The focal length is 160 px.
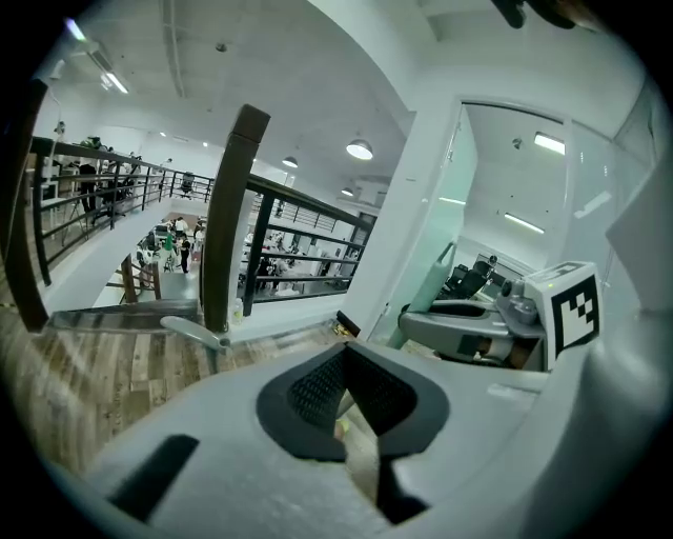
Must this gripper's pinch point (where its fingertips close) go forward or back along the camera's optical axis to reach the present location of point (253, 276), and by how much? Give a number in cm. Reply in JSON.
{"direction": "forward", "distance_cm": 81.6}

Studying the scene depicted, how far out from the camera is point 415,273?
1378mm

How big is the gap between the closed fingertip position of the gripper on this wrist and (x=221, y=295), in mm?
983

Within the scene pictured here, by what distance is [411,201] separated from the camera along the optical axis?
1.129 meters

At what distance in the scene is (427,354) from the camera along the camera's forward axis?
1.483 meters

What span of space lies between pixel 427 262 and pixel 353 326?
0.949m

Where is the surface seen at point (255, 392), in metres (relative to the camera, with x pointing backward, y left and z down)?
(-0.051, 0.036, 0.053)

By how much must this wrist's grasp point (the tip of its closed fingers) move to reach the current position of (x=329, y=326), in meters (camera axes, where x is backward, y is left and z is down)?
(-1.301, 0.121, 0.509)

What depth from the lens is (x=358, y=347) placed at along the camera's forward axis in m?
0.097

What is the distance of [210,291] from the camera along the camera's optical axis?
28.84 inches

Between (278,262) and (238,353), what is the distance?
4.618 meters

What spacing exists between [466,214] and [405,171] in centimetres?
472.3

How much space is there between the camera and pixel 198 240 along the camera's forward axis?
4216 mm

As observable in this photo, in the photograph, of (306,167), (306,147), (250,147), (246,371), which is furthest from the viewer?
(306,167)

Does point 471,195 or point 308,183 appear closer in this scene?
point 471,195

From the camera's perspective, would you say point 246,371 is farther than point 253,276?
No

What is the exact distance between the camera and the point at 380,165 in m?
4.531

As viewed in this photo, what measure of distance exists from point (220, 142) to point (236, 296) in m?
5.639

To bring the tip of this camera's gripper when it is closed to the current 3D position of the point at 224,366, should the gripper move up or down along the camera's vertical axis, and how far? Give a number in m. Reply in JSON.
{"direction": "down", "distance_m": 0.511}

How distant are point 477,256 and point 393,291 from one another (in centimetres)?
473.7

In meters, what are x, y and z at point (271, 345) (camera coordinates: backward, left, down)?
(-0.975, 0.482, 0.549)

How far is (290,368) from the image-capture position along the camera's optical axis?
7.1cm

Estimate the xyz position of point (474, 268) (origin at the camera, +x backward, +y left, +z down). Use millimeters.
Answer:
(-1645, -1651, 37)

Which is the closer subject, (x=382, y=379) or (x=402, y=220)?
(x=382, y=379)

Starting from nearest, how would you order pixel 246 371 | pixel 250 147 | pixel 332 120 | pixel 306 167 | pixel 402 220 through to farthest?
1. pixel 246 371
2. pixel 250 147
3. pixel 402 220
4. pixel 332 120
5. pixel 306 167

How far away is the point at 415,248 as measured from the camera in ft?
3.837

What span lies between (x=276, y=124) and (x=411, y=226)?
5.023 meters
